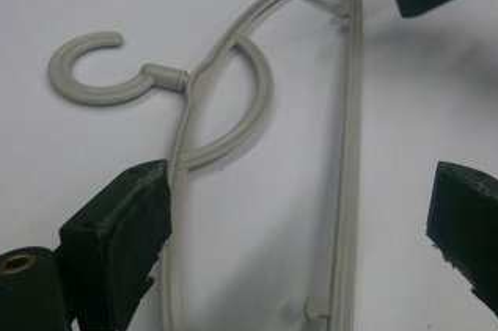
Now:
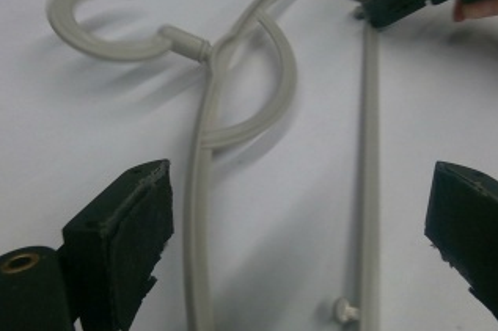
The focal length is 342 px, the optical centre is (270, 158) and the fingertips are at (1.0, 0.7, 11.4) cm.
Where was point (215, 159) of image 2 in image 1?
[191, 175]
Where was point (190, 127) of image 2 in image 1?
[167, 148]
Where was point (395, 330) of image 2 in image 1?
[366, 327]
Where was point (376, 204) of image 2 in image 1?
[353, 209]
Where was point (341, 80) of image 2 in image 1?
[320, 90]
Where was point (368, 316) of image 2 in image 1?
[340, 314]
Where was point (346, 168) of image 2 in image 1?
[323, 175]
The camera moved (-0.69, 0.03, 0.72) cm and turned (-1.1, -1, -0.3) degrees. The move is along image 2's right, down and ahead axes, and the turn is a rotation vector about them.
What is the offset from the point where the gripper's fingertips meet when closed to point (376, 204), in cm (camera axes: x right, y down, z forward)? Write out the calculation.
In image 1: (353, 209)
Lens distortion: small
Without the rotation = (353, 209) rotated by (1.1, 1, 0.3) degrees = (359, 203)
Disparity in x = 359 - 376 = -17 px
Pixels from centre = 359 - 270 = 89 px
Depth = (focal length * move right - pixels from centre * move ahead) / disparity = (342 * (-0.69) - 89 * 0.72) / (-17) = (-235.98 - 64.08) / (-17) = -300.06 / (-17) = 17.7 cm
Right of the camera = (x - centre x) * depth / focal length = (376 - 270) * 17.7 / 342 = 5.5 cm
Down from the camera = (y - centre y) * depth / focal length = (204 - 158) * 17.7 / 342 = 2.4 cm
Offset = (right, down, depth) - fingertips = (5.5, 2.4, 17.7) - (1.0, 0.7, 11.4) = (4.5, 1.7, 6.3) cm
Between the fingers? no
